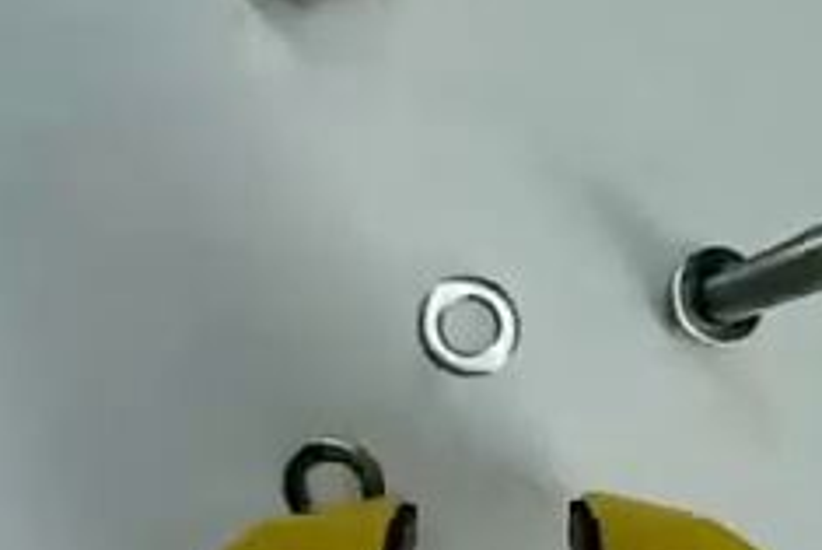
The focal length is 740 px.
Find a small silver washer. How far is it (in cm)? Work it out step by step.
Location: (463, 289)
Opposite edges: (421, 327), (519, 327)
Size in the image = 519 - 421 = 98 px
Actual size ~ 1.9 cm
Depth = focal length * actual size / size in the image = 740 * 1.9 / 98 = 14.3 cm
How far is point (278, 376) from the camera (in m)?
0.14
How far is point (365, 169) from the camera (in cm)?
14.8
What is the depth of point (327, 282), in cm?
14.1
